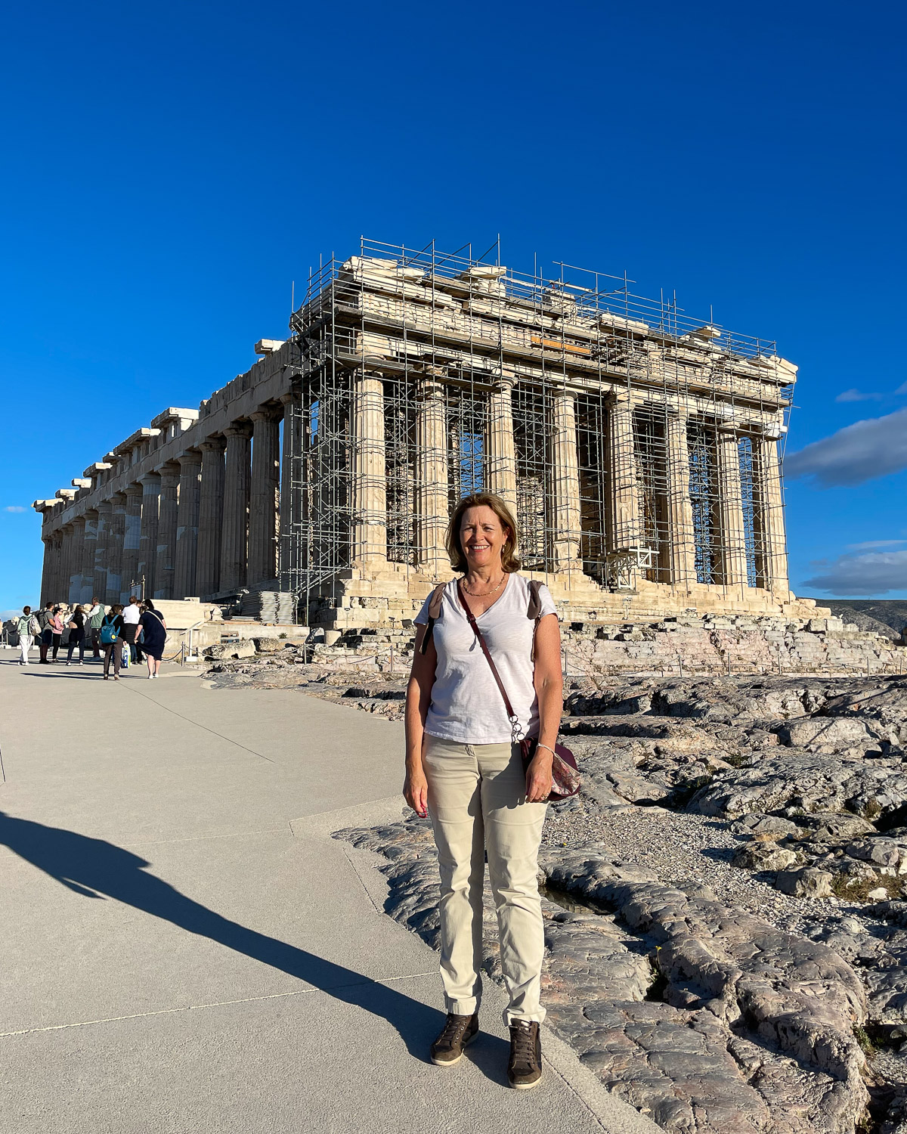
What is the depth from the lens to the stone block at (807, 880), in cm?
435.2
